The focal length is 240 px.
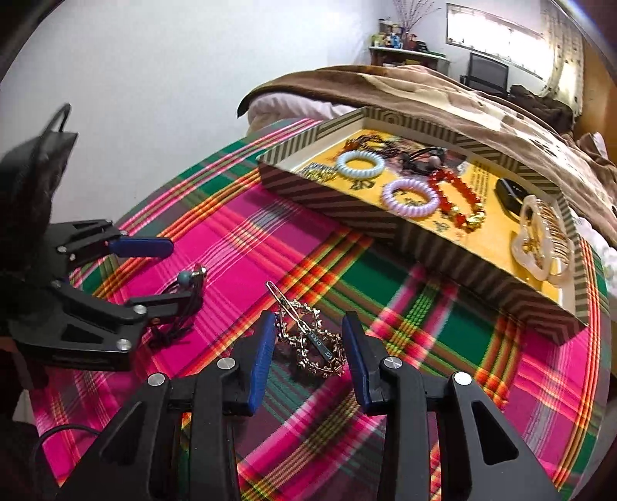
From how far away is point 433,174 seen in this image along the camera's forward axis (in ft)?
0.70

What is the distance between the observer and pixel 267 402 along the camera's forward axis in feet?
0.37

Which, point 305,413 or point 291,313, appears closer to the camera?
point 305,413

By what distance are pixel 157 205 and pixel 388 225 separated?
0.26 m

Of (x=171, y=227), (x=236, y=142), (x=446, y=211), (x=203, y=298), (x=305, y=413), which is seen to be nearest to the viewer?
(x=305, y=413)

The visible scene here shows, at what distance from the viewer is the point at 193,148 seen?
1148 millimetres

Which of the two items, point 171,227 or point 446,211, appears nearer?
point 446,211

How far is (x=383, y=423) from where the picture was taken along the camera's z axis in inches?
3.88

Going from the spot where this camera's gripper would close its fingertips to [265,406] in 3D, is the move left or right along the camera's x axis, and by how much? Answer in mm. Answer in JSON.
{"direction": "left", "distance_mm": 23}

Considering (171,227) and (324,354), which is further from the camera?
(171,227)

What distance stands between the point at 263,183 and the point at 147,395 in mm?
216

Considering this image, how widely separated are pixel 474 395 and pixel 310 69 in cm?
198.3

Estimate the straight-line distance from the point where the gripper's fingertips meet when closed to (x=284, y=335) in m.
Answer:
0.01

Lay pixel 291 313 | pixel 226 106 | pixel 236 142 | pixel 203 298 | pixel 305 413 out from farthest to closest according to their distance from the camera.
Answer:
pixel 226 106 → pixel 236 142 → pixel 203 298 → pixel 291 313 → pixel 305 413

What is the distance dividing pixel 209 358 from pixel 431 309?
146mm

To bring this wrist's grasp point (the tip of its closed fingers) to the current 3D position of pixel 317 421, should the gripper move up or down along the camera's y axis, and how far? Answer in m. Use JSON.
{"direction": "down", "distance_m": 0.050}

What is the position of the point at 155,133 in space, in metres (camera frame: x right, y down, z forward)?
(-0.782, -0.654, 0.925)

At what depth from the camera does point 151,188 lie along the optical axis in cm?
106.7

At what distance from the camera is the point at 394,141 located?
29.0 cm

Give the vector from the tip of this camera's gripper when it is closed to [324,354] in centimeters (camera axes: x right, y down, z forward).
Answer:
(0.9, 1.4, -1.2)

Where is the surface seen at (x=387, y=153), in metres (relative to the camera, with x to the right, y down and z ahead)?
(0.098, -0.126, 0.255)

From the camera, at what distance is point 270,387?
118 mm

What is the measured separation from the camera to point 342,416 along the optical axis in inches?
4.12

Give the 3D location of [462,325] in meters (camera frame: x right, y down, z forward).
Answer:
(0.103, 0.044, 0.127)

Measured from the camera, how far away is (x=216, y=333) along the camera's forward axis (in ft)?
0.47

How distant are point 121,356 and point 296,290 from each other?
0.12 meters

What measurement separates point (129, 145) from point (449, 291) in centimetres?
135.3
